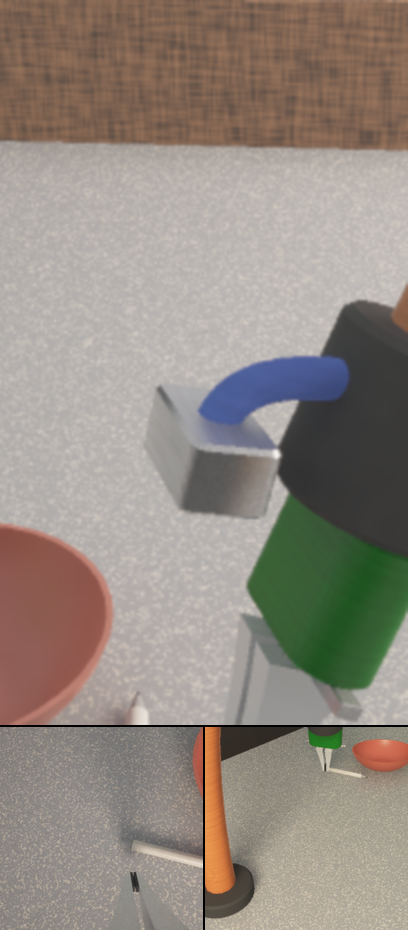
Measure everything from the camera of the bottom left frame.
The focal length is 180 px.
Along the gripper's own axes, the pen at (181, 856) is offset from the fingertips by 4.3cm to the right, 1.3cm up and 0.6cm forward.
